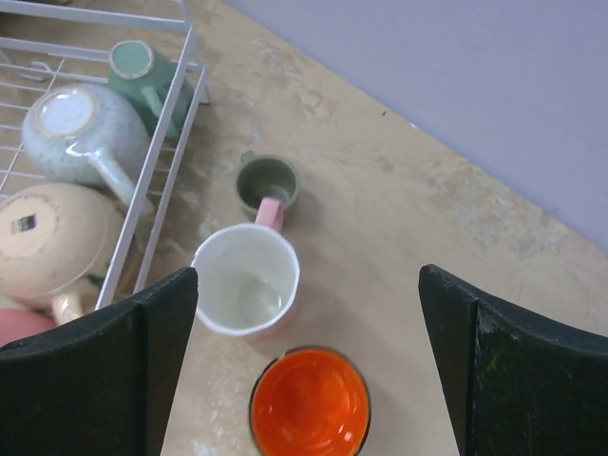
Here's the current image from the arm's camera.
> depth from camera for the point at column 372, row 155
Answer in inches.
Estimated at 17.5in.
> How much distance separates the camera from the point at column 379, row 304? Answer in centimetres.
Around 38.0cm.
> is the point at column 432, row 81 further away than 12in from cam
Yep
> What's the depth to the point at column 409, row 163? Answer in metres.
Estimated at 0.442m.
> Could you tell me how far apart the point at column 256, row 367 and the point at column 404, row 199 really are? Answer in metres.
approx 0.239m
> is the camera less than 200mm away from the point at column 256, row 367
Nope
